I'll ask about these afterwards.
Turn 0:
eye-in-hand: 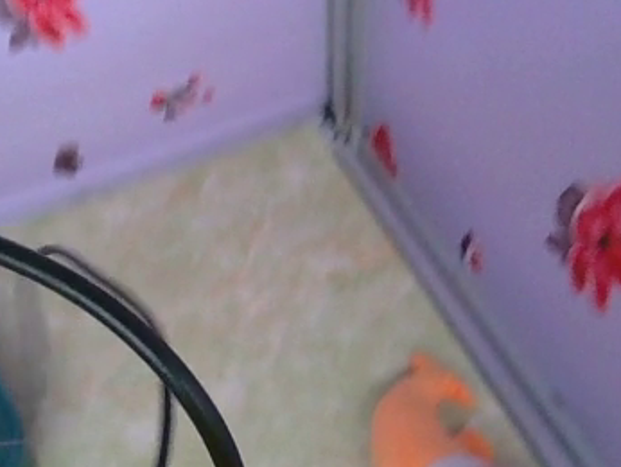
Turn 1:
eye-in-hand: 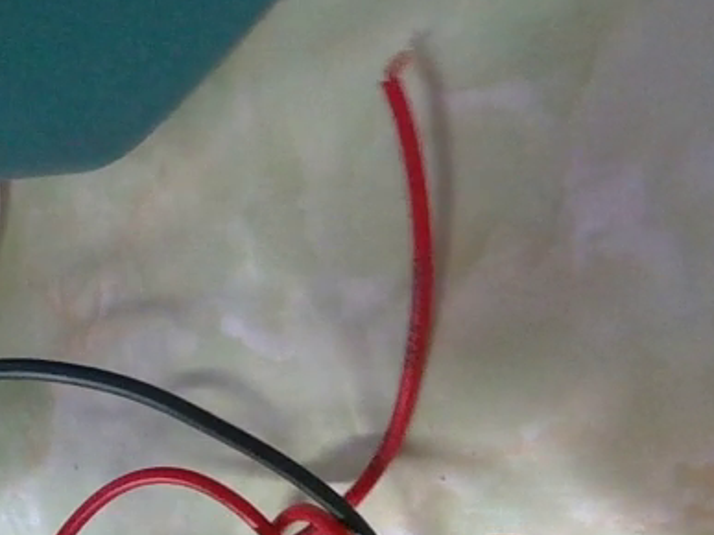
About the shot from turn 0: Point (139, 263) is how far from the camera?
67.0 cm
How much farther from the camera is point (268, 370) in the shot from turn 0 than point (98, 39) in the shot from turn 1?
49.3 cm
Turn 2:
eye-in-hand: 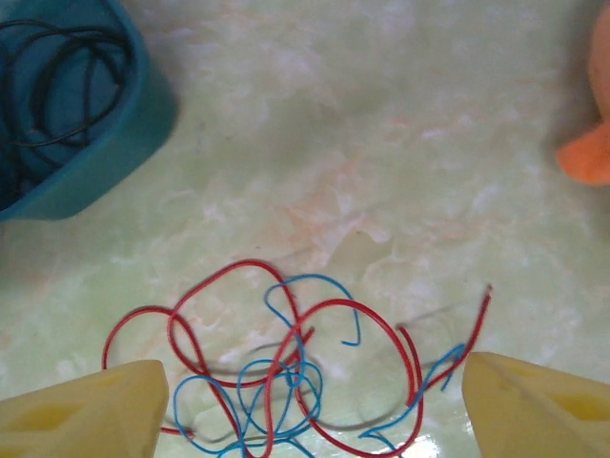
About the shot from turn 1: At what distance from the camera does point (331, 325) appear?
13.2 cm
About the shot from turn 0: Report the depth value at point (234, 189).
72.7 cm
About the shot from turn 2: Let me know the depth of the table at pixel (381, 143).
25.4 cm
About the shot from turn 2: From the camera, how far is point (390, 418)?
23.7 cm
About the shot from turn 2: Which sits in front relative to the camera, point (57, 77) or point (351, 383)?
point (351, 383)
